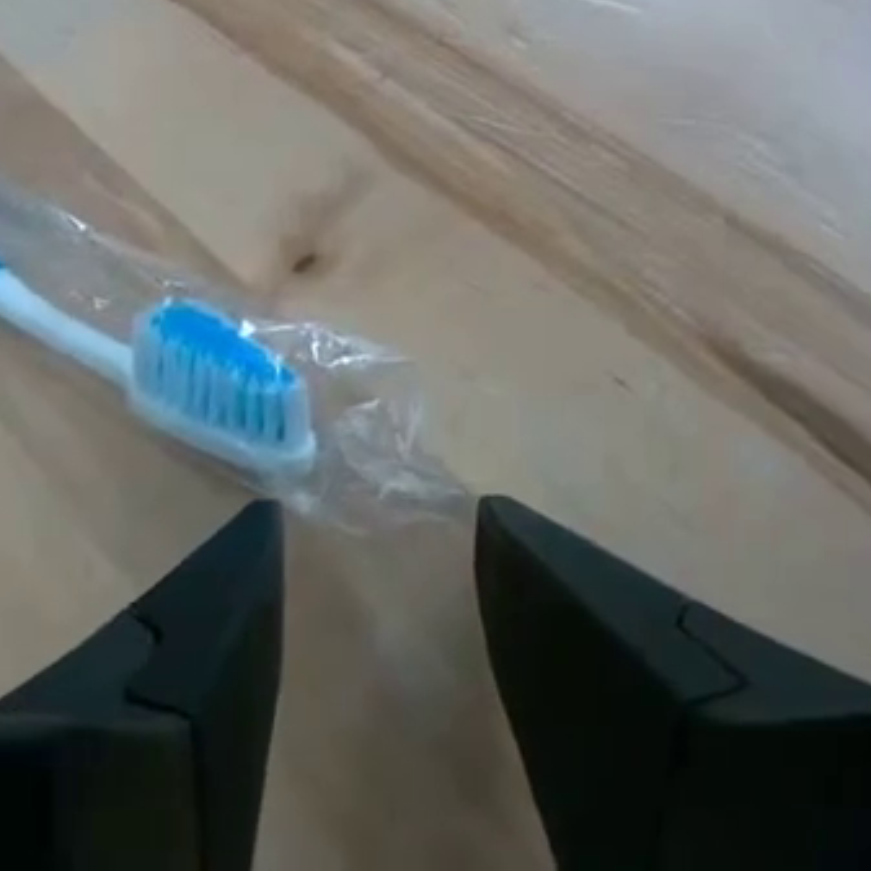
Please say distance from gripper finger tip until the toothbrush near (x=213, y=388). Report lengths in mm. 33 millimeters
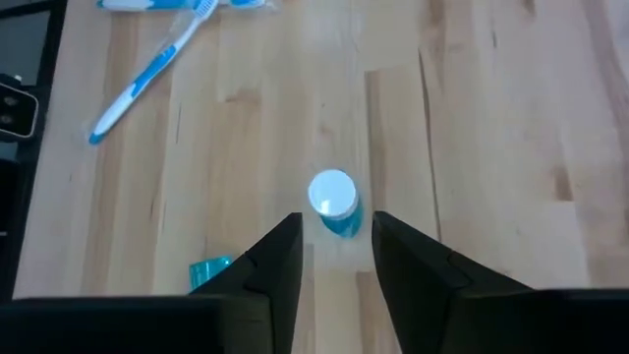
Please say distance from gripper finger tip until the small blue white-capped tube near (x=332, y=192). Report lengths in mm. 45 millimeters
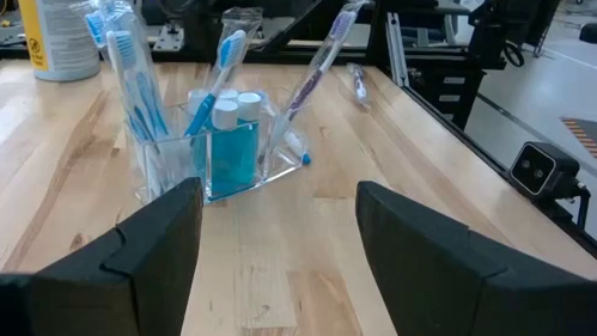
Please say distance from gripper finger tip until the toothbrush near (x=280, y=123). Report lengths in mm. 319 millimeters
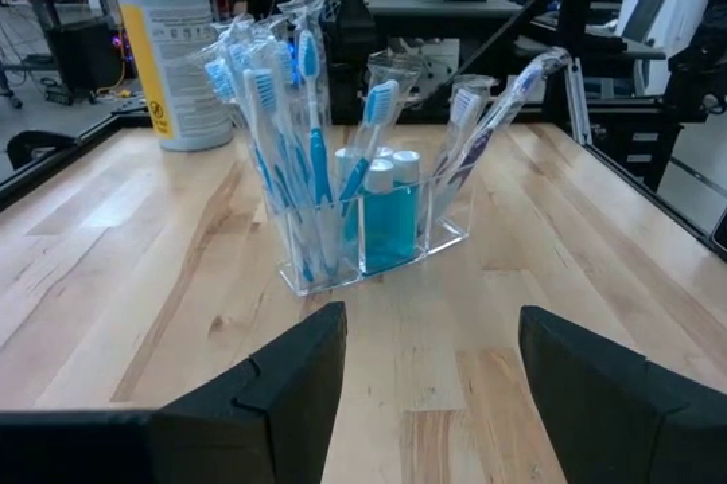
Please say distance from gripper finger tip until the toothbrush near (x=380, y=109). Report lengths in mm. 192 millimeters
